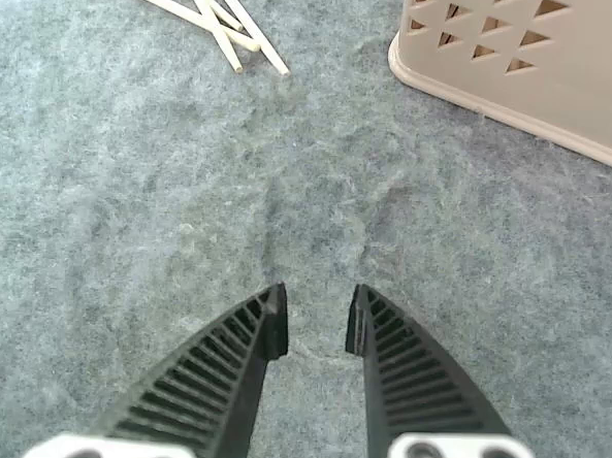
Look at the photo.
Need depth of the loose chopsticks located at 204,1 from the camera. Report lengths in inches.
10.5 inches.
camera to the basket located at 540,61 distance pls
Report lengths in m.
0.187 metres.
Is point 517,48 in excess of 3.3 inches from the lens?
Yes.
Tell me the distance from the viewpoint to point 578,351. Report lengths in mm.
188 millimetres.
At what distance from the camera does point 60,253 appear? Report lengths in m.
0.220 metres.
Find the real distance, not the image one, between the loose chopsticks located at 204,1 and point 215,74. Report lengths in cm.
5.1 centimetres.
